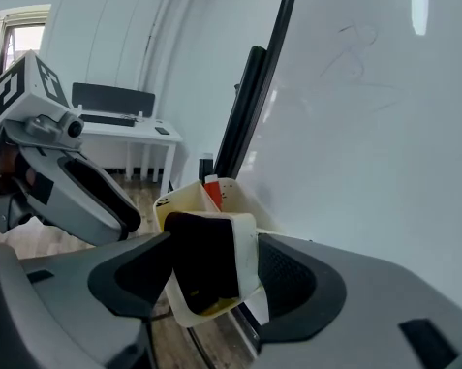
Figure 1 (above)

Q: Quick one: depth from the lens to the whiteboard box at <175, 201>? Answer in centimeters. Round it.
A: Close to 15 cm.
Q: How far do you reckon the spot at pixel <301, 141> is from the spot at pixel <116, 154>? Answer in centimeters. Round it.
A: About 180 cm.
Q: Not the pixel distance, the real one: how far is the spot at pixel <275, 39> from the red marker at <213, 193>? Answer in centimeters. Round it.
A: 19 cm or so.
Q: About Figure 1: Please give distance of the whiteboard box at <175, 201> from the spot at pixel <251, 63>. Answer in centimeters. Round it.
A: I'd say 18 cm.
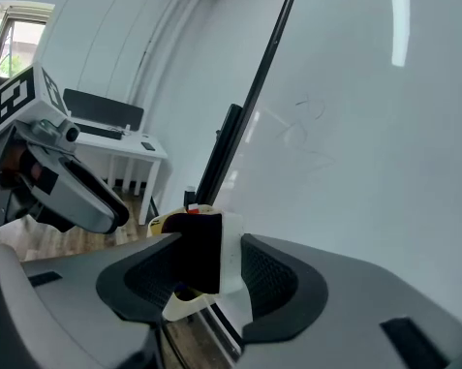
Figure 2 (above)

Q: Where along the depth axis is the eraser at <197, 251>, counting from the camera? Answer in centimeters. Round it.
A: About 11 cm.
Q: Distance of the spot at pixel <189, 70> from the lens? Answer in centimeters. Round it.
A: I'd say 113 cm.
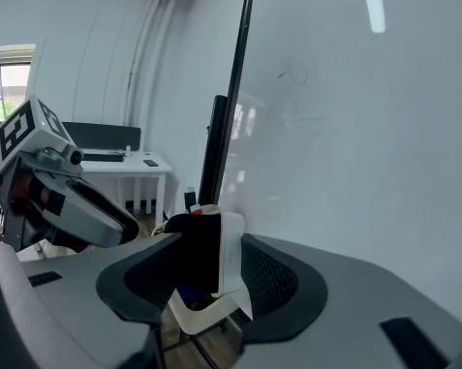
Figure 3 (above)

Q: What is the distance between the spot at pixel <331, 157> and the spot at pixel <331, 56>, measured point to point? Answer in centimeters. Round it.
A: Around 9 cm, point to point.
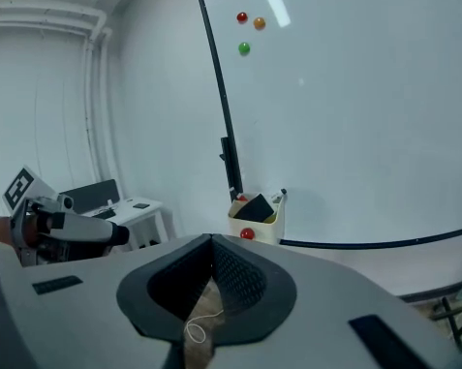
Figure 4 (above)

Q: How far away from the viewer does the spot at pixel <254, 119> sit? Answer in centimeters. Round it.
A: 34 cm.
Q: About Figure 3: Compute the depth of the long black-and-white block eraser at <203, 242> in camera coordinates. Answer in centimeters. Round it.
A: Roughly 11 cm.
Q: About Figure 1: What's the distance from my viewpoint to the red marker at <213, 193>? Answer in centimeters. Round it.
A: It's about 15 cm away.
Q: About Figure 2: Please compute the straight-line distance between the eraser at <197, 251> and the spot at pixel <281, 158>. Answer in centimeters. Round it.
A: It's about 13 cm.
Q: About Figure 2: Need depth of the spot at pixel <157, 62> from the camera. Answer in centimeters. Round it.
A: 103 cm.
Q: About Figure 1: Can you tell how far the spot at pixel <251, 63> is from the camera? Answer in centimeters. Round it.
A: Around 14 cm.
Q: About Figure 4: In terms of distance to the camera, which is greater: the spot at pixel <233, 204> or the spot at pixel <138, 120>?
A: Probably the spot at pixel <138, 120>.
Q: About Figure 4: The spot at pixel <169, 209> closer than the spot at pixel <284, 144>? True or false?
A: false
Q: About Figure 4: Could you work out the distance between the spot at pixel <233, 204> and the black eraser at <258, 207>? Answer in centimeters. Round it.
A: About 7 cm.
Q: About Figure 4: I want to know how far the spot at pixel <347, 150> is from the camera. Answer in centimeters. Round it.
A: The camera is 27 cm from the spot at pixel <347, 150>.
